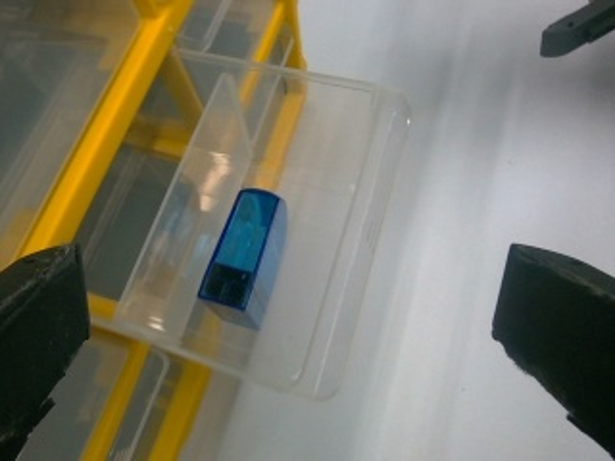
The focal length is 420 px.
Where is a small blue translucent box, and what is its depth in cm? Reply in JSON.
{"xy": [243, 266], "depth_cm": 17.3}
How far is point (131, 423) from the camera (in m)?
0.222
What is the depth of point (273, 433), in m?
0.304
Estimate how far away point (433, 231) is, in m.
0.335
